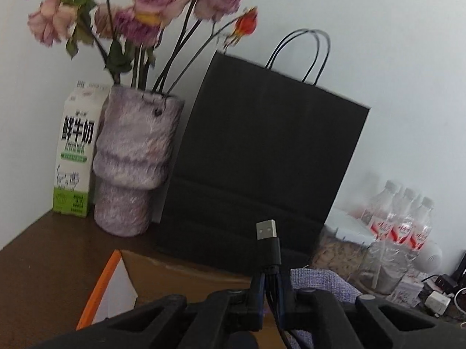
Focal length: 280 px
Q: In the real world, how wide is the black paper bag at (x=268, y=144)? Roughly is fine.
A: About 25 cm.
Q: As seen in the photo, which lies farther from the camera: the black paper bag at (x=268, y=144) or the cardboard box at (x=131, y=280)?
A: The black paper bag is more distant.
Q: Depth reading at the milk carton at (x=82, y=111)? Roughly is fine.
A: About 35 cm.
